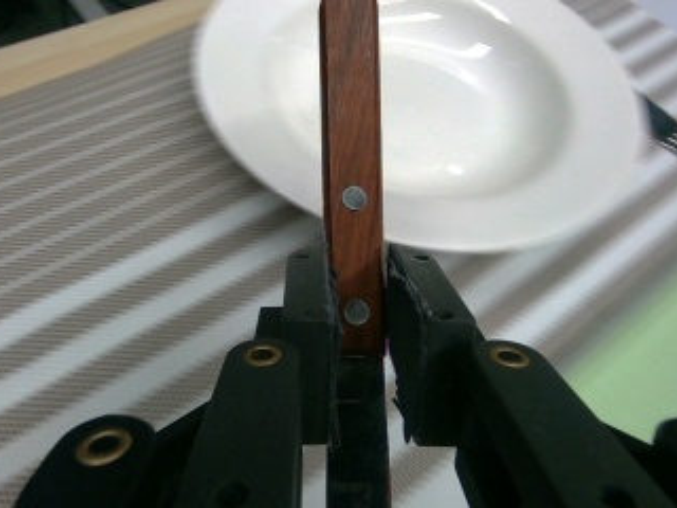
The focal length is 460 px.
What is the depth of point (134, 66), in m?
0.256
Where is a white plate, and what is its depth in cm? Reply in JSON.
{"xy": [513, 128], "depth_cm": 23.5}
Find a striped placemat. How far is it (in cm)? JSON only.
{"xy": [100, 242], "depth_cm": 19.4}
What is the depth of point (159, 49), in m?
0.268
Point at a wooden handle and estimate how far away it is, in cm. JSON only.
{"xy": [350, 32], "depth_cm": 9.5}
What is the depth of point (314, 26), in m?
0.244
